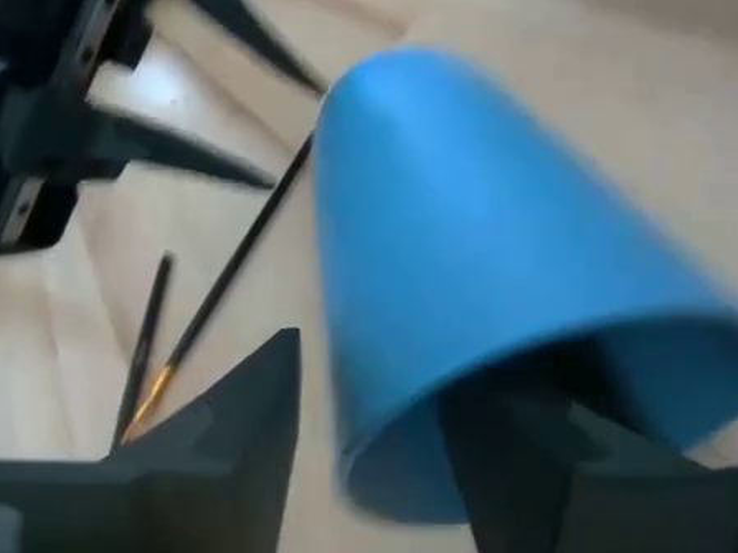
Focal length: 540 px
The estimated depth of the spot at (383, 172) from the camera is 10.7 cm.
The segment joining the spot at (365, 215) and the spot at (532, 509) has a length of 5.8 cm.
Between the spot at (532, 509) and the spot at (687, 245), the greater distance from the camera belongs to the spot at (687, 245).
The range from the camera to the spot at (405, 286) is 8.8 cm.
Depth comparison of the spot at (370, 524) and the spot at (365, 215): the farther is the spot at (370, 524).
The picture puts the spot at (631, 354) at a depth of 11.1 cm.
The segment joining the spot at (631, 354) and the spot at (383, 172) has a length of 6.1 cm.
